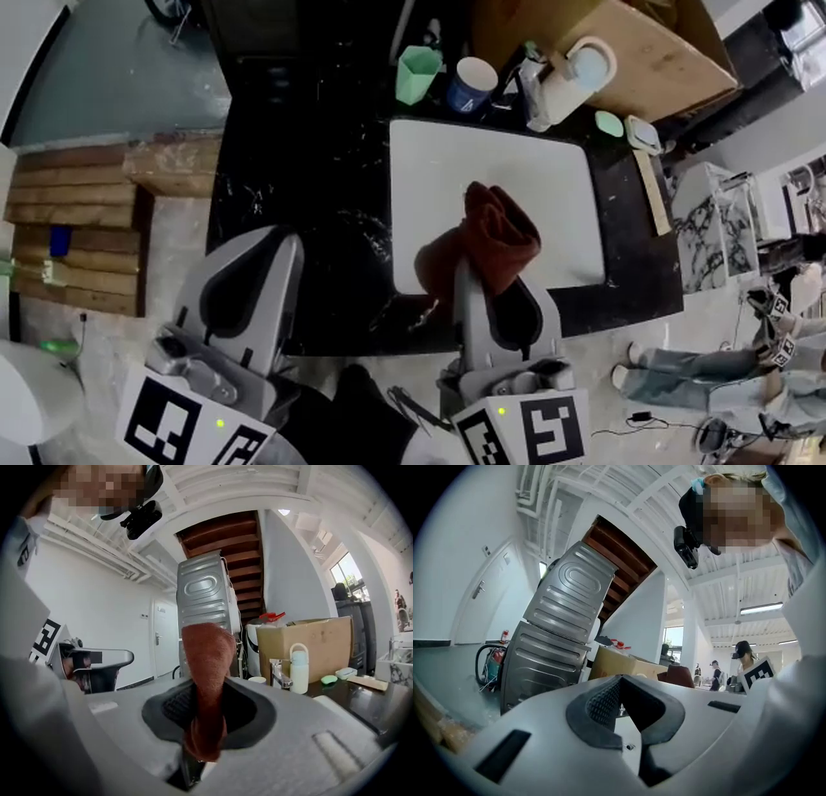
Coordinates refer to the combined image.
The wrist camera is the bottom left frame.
Relative to the camera, the surface at (x=245, y=602) sits at a depth of 7.5 ft.
Given the surface at (x=138, y=566) and the surface at (x=198, y=668), the farther one from the lens is the surface at (x=138, y=566).
The range from the camera to the cloth at (x=207, y=659) is 0.3 ft.
The estimated depth of the surface at (x=283, y=582) from the camera is 3.7 ft.
The estimated distance from the cloth at (x=207, y=659) to the surface at (x=138, y=566) is 7.3 ft.
The distance from the camera to the surface at (x=185, y=558) is 5.2 ft.
